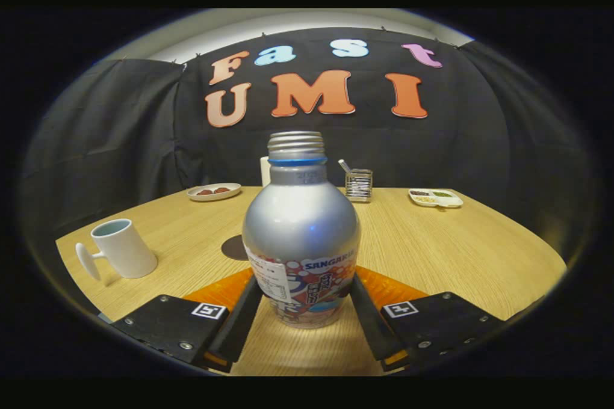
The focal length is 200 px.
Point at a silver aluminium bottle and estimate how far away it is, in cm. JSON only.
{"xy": [301, 222], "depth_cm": 9.0}
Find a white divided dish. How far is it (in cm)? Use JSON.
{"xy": [436, 197], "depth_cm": 51.4}
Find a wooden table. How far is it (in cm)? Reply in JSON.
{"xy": [439, 252], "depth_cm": 25.6}
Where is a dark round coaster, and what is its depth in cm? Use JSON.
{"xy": [233, 248], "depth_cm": 32.0}
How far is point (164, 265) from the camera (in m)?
0.247
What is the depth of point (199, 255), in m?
0.291
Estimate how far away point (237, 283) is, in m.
0.117
